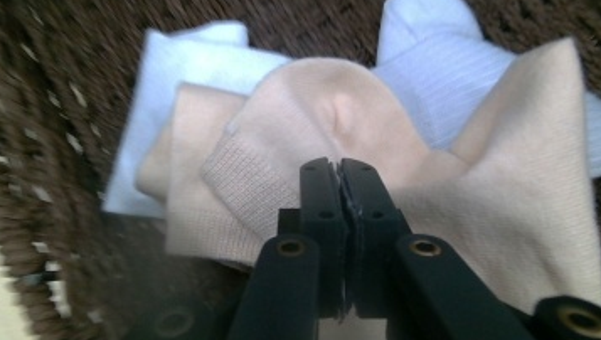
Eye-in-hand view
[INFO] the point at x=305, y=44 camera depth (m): 0.17
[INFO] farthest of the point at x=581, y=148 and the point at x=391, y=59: point at x=391, y=59
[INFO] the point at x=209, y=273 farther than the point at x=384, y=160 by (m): 0.04
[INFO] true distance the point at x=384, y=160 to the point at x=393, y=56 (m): 0.06
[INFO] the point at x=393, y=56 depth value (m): 0.15
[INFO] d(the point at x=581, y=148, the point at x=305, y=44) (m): 0.12
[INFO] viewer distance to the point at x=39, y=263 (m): 0.11
